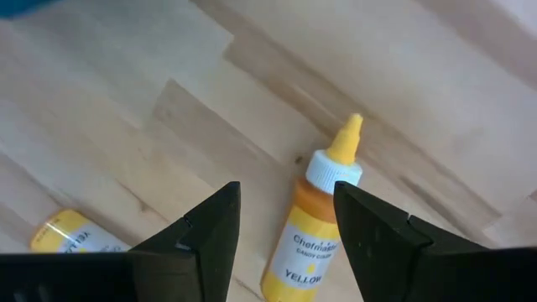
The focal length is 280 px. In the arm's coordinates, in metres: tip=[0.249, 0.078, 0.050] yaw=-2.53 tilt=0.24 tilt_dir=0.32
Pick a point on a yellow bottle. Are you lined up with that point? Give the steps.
Yellow bottle: pixel (312, 220)
Going straight down, the gripper lands at: (308, 151)
Error right in the picture ≈ 0.006 m
Error up in the picture ≈ -0.026 m
Picture right, in the arm's axes = (cos(yaw), sin(yaw)) = (cos(-2.53), sin(-2.53)) = (-0.819, -0.574)
Picture up, in the arm's axes = (-sin(yaw), cos(yaw)) = (0.574, -0.819)
Move = error right × picture right + error up × picture up = 0.006 × (-0.819, -0.574) + (-0.026) × (0.574, -0.819) = (-0.020, 0.018) m
Goal = tip + move = (0.249, 0.078) + (-0.020, 0.018) = (0.229, 0.096) m
Length of the move = √((-0.020)² + 0.018²) = 0.027 m
Lined up (within 0.02 m)? 0.027 ≥ 0.02, so no
